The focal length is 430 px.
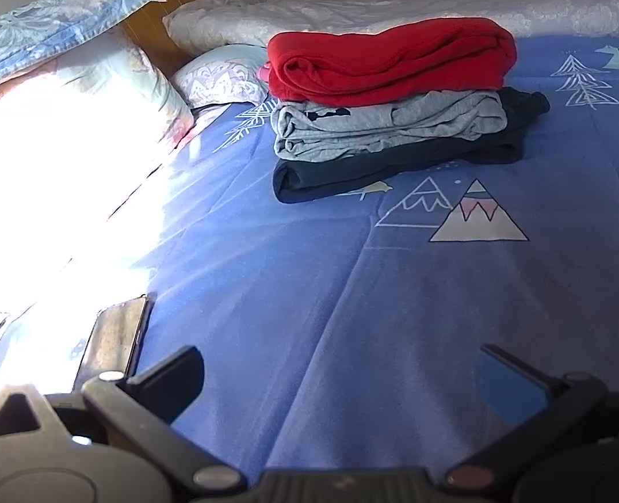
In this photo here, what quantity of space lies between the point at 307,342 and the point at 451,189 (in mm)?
232

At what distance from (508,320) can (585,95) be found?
44.1cm

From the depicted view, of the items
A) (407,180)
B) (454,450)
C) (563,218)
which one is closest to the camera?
(454,450)

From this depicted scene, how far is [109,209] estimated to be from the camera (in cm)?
71.6

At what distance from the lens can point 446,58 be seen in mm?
406

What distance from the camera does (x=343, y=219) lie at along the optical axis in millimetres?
466

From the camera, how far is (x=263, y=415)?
29.8cm

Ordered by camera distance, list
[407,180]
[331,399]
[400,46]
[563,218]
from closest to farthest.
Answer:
[331,399]
[563,218]
[400,46]
[407,180]

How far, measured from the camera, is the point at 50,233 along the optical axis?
622mm

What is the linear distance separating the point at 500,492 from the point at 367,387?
0.780ft

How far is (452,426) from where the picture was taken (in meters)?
0.239

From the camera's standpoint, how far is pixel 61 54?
0.633m

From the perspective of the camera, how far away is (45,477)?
0.056 m

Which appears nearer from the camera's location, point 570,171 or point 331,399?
point 331,399

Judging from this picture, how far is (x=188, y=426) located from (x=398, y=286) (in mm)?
209

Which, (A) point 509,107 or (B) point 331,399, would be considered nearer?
(B) point 331,399

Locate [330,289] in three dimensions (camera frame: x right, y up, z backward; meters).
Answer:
(0.019, -0.034, -0.385)

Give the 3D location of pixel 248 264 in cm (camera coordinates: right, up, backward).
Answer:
(-6.5, -1.4, -45.6)

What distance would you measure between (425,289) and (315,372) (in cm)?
11.4

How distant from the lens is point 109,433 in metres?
0.085

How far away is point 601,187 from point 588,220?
58 mm

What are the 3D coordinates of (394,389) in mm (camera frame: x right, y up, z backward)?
(56, -94, -277)

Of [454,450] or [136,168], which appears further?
[136,168]
